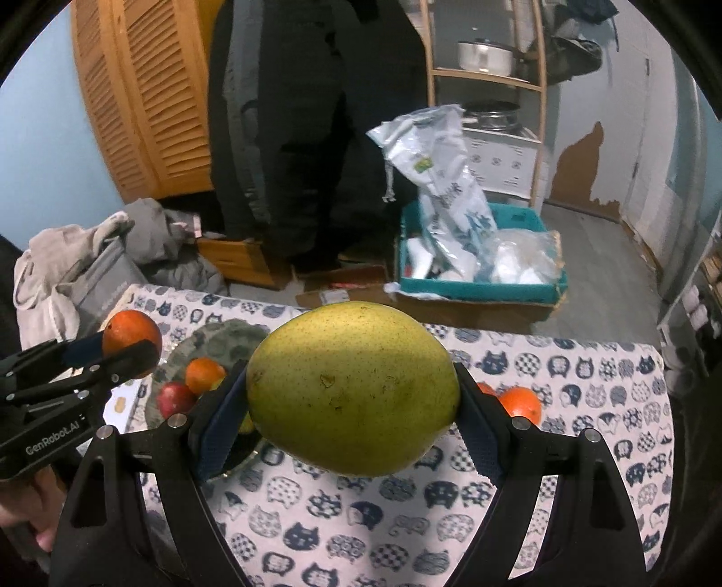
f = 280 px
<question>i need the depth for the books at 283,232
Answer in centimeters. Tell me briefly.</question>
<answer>I don't see any books in this image.</answer>
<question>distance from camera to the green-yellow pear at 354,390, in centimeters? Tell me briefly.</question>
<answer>8.3 cm or so.</answer>
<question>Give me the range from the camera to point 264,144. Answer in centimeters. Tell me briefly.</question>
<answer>Somewhere near 47.8 cm.</answer>
